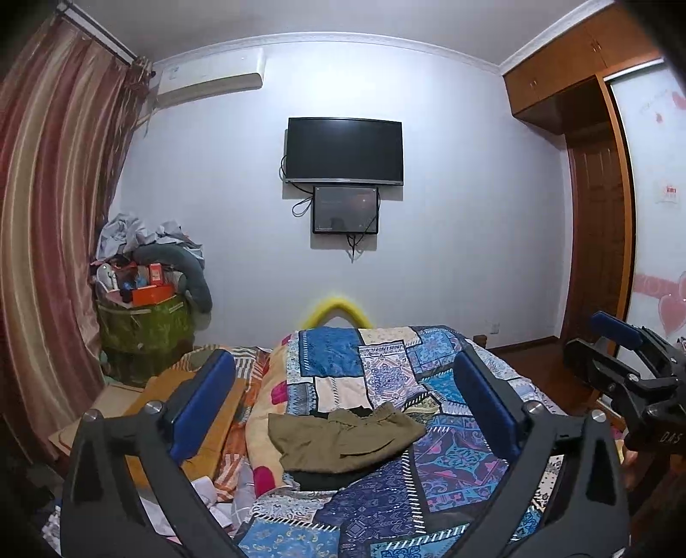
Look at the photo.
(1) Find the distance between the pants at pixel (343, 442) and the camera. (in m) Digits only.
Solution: 0.491
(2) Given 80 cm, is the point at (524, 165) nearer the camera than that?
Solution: no
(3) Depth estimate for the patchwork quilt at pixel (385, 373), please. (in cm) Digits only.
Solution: 81.7
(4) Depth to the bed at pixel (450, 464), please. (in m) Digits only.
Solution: 0.367
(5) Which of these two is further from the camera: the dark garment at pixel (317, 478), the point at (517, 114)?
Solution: point at (517, 114)
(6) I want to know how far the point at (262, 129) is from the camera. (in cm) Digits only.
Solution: 146.3
